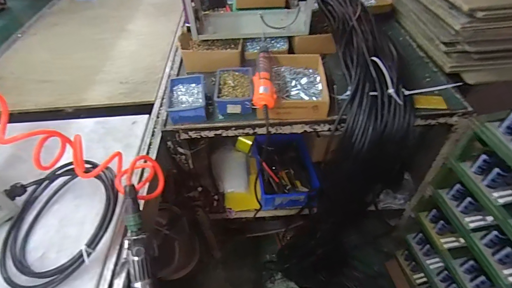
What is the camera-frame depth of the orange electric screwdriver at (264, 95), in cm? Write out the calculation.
Edges: (268, 49), (266, 133)
Actual size parallel to the image plane ≈ 20.5 cm
Size in the image = √((268 - 266)² + (133 - 49)²) = 84 px
Focal length ≈ 290 px
Depth = focal length · actual size / size in the image = 290 · 20.5 / 84 = 70.8 cm
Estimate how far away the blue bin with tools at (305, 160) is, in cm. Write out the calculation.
Edges: (285, 133), (285, 209)
Actual size parallel to the image plane ≈ 27.2 cm
Size in the image = 209 - 133 = 76 px
Depth = focal length · actual size / size in the image = 290 · 27.2 / 76 = 103.8 cm
